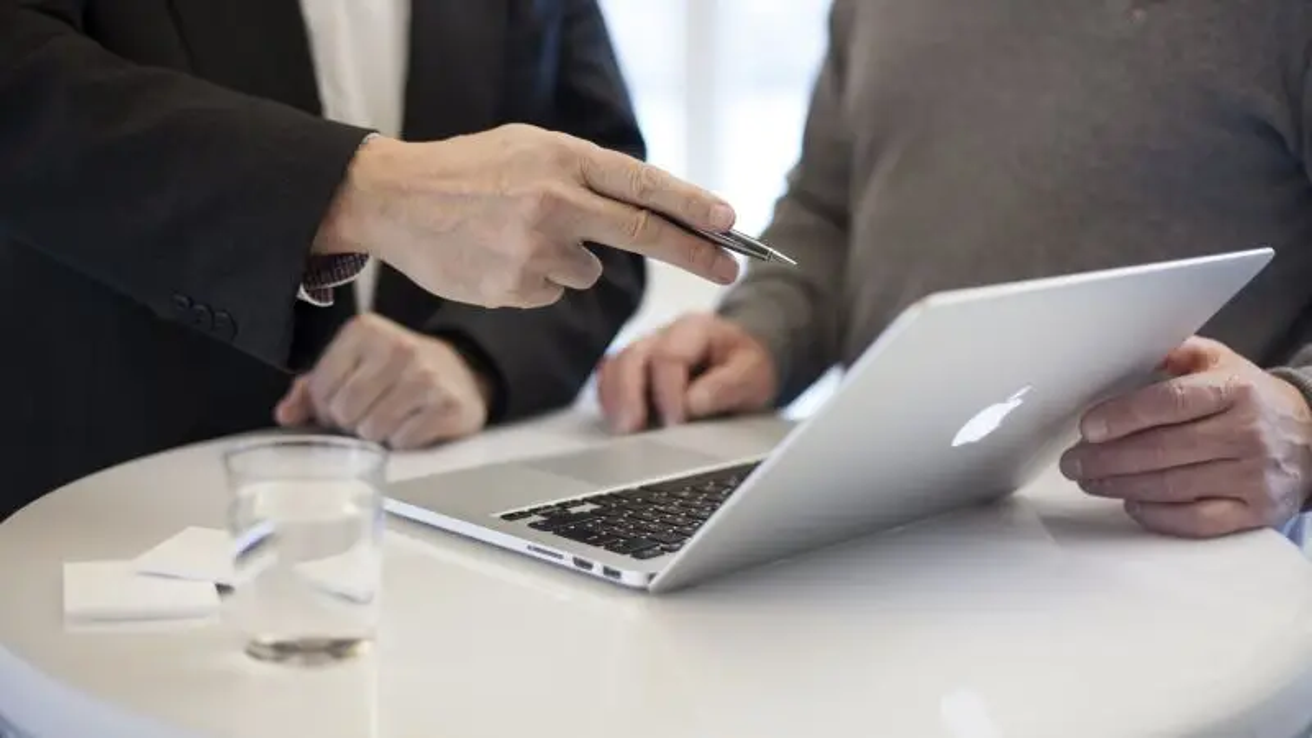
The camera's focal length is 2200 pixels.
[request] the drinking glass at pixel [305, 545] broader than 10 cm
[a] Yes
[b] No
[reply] [b] No
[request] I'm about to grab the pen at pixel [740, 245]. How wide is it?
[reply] 0.9 cm
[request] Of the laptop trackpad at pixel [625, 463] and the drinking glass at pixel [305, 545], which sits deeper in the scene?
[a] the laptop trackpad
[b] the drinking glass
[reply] [a] the laptop trackpad
